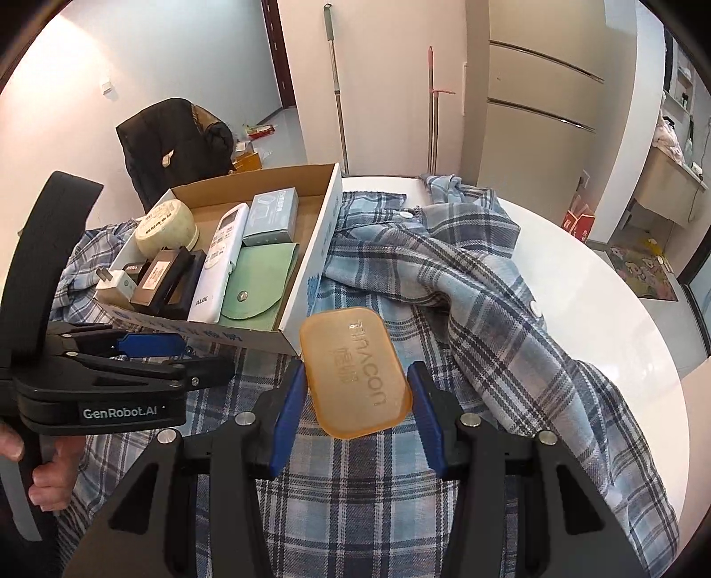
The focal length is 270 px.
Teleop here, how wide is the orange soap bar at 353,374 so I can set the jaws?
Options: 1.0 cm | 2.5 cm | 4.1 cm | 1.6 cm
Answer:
4.1 cm
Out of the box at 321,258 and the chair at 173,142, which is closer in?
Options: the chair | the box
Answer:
the box
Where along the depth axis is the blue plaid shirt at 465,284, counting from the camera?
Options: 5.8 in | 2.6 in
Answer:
5.8 in
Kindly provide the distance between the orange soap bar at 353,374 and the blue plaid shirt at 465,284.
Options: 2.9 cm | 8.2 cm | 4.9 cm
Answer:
8.2 cm
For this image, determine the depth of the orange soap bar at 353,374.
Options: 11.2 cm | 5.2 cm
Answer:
11.2 cm
